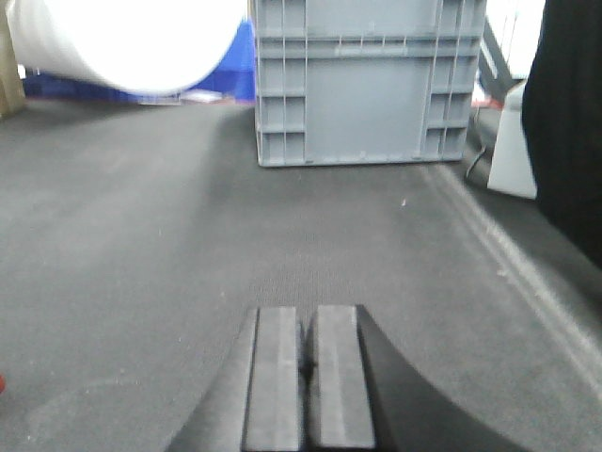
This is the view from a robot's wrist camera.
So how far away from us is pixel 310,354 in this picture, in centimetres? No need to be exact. 10 centimetres
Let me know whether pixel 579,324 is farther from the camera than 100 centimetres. no
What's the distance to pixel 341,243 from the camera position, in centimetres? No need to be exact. 60 centimetres
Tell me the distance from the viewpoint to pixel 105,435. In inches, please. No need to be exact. 13 inches
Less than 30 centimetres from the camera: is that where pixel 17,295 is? no
